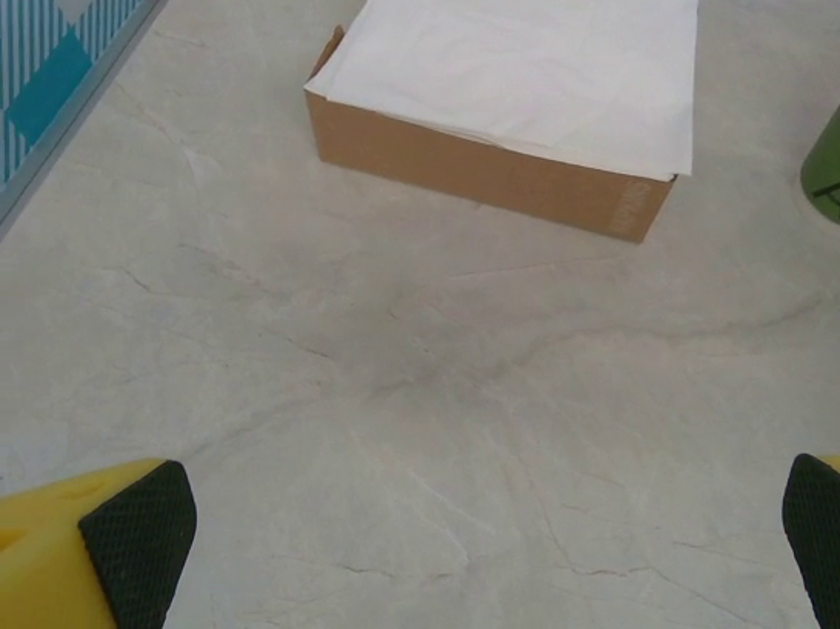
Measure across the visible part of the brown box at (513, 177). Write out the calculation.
Actual size: about 20.0 cm
Opposite edges: (312, 128), (656, 213)
Size in pixels = sqrt((656 - 312)^2 + (213 - 128)^2) = 354 px
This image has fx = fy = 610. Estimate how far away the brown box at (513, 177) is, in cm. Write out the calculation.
Depth = focal length * actual size / size in pixels = 610 * 20.0 / 354 = 34.5 cm
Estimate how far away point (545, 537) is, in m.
0.275
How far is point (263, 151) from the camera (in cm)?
37.8
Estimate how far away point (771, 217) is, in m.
0.378
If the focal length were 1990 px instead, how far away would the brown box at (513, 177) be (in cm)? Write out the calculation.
Depth = focal length * actual size / size in pixels = 1990 * 20.0 / 354 = 112.4 cm
